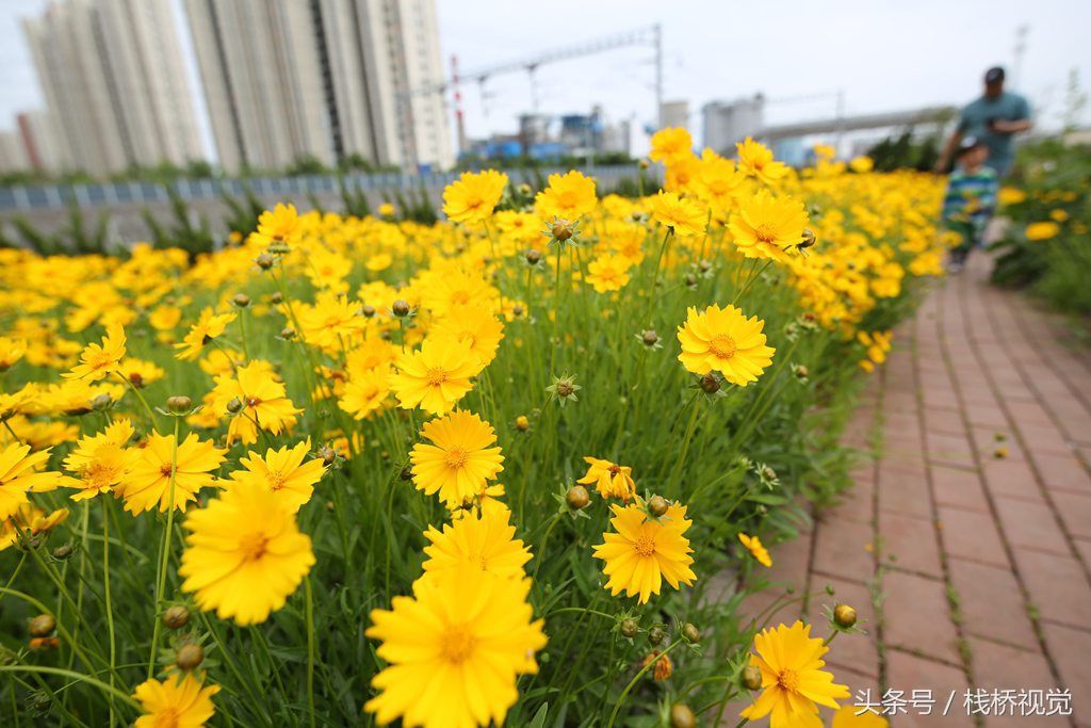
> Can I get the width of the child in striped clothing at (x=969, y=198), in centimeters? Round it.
Looks like 38 cm.
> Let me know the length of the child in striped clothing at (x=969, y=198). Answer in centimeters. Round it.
101 cm, roughly.
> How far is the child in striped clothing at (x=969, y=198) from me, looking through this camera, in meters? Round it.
Roughly 4.69 m from the viewpoint.
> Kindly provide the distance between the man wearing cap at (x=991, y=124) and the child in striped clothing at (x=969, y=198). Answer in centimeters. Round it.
Close to 71 cm.
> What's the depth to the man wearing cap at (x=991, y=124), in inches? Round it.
Close to 192 in.
